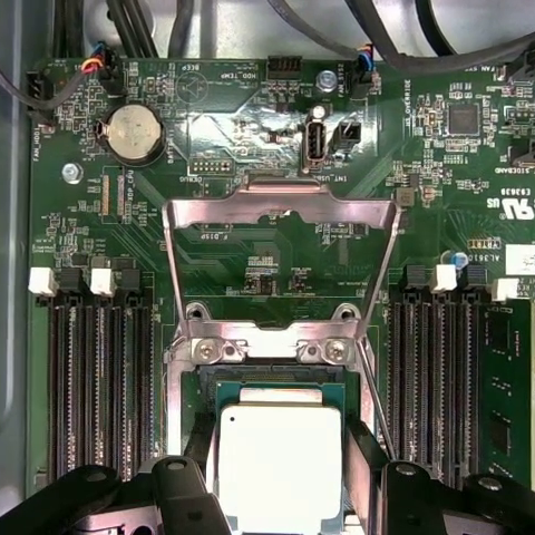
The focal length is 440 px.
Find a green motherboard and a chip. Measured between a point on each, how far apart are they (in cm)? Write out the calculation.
Green motherboard: at (494, 166), depth ~ 16.5 cm
Chip: at (461, 114), depth ~ 16.5 cm
Gap across the image ~ 2.3 cm
Depth gap = 16.5 - 16.5 = 0.0 cm
Straight-line distance = sqrt(gap across the image**2 + depth gap**2) = sqrt(2.3**2 + 0.0**2) = 2.3 cm
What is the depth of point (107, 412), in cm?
16.0
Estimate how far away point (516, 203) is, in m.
0.17
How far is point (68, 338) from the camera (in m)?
0.16
